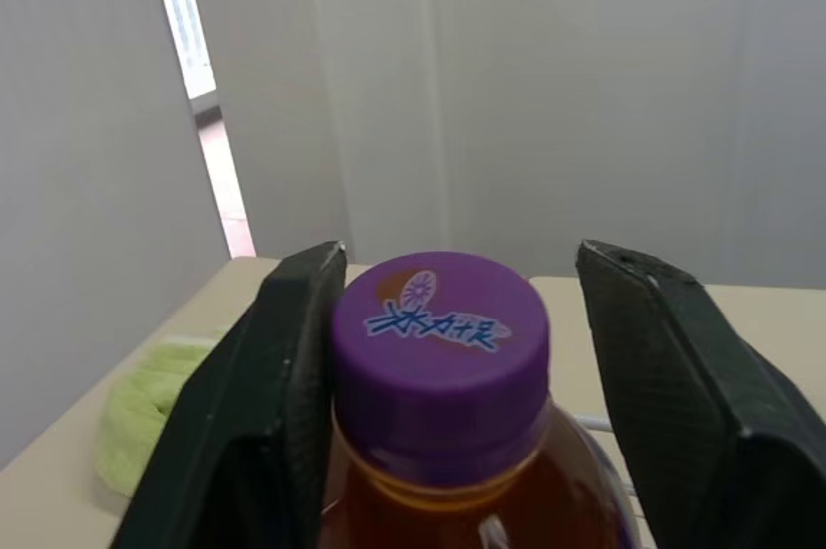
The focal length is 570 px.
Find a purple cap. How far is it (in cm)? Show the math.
Pixel: (439, 332)
Endpoints: (441, 252), (441, 486)
Size in the image = 486 − 252 = 234 px
Real size ≈ 3.2 cm
Distance = focal length × real size ÷ size in the image = 570 × 3.2 ÷ 234 = 7.8 cm
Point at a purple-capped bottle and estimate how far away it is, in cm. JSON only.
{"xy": [456, 456], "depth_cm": 6.7}
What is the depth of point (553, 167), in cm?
81.0
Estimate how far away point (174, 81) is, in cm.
76.0
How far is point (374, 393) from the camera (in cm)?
6.7
